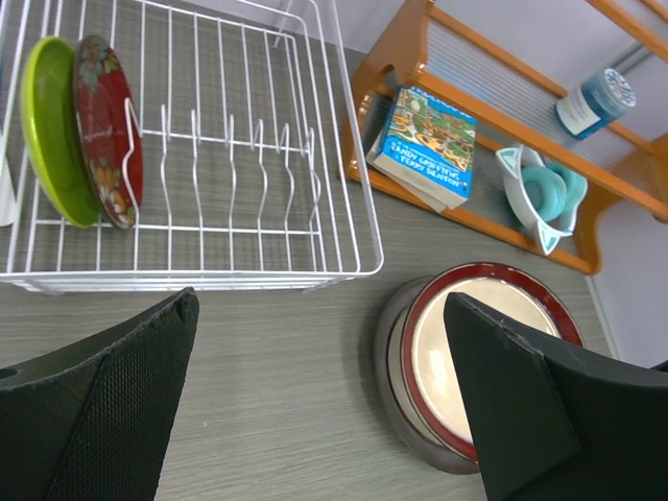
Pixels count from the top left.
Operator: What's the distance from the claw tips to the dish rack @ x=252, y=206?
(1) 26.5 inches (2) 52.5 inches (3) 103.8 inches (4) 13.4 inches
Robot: (4) 13.4 inches
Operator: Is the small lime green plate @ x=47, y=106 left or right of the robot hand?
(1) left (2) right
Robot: (1) left
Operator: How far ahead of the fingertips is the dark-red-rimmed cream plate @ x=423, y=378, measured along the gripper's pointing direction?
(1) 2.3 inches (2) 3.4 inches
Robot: (2) 3.4 inches
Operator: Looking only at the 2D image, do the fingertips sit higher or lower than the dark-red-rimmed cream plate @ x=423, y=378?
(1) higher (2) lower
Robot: (1) higher
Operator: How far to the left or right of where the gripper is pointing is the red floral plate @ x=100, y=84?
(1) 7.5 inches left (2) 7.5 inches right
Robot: (1) 7.5 inches left
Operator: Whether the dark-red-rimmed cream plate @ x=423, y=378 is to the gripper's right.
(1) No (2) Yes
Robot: (2) Yes
